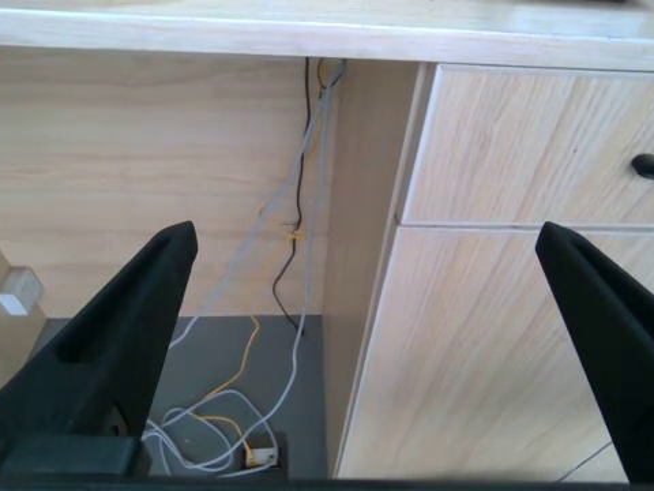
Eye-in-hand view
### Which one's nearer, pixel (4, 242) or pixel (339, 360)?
Pixel (339, 360) is closer to the camera.

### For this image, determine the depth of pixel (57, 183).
Somewhere near 89.5 cm.

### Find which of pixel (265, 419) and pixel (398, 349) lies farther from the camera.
Pixel (265, 419) is the farther one.

